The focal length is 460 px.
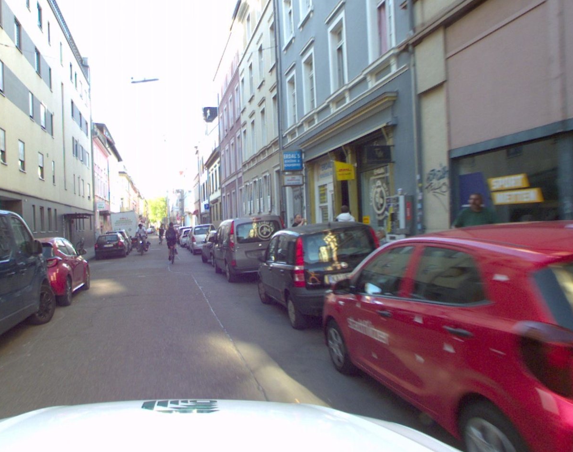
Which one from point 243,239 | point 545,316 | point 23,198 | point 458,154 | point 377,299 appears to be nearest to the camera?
point 545,316

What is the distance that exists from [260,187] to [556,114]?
734 inches

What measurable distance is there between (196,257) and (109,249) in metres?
5.11

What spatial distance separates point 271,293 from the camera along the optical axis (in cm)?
870

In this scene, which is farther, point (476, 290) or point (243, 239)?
point (243, 239)

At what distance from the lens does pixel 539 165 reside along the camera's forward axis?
861 cm

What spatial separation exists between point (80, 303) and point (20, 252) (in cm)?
331

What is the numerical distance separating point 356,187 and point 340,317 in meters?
9.30

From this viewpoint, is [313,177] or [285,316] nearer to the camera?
[285,316]

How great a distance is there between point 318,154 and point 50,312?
10.6 meters

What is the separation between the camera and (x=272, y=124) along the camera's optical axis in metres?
22.4

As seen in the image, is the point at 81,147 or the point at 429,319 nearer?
the point at 429,319

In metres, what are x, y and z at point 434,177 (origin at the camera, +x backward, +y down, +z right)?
(-10.14, -0.96, 2.76)

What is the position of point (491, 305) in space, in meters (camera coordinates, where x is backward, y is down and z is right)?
(-2.94, 0.44, 1.09)

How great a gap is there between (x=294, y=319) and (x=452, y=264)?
408cm

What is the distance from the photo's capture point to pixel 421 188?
10428 millimetres

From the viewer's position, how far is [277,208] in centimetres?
2235

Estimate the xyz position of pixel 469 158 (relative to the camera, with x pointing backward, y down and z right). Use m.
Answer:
(-9.54, -1.24, 3.19)

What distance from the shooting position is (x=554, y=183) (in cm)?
756

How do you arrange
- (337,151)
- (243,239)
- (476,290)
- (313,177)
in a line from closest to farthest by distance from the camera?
(476,290)
(243,239)
(337,151)
(313,177)

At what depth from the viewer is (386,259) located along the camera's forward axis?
4263 mm

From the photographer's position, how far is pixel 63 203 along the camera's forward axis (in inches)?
1079

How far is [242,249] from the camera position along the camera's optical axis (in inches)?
493
